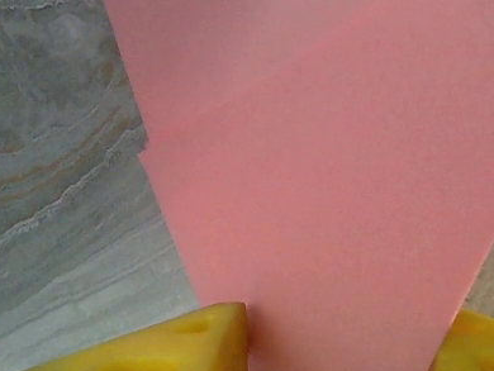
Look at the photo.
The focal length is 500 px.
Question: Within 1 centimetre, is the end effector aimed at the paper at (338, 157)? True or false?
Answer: False

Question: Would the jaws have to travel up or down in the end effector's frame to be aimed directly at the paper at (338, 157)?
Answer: Up

